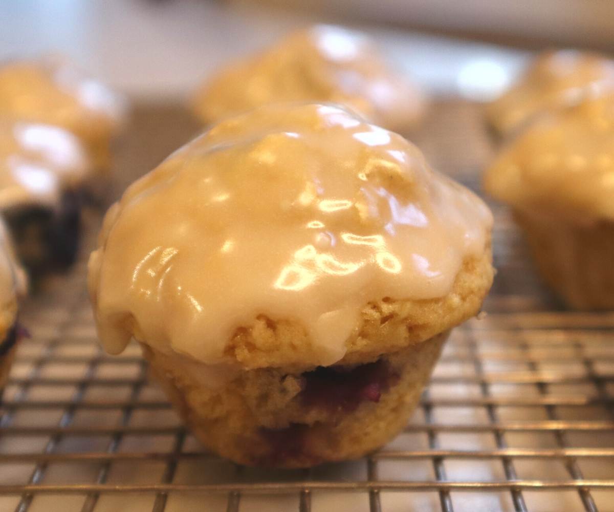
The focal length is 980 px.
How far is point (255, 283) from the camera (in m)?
0.167
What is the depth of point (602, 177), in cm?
22.7
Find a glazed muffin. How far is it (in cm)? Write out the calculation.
Position in the image: (291, 282)
Endpoints: (94, 313), (487, 248)
Size in pixels = √((487 − 94)² + (313 − 248)²) = 398 px
Actual size ≈ 7.2 cm
Depth = focal length × actual size ÷ size in pixels = 980 × 7.2 ÷ 398 = 17.7 cm
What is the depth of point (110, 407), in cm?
20.4
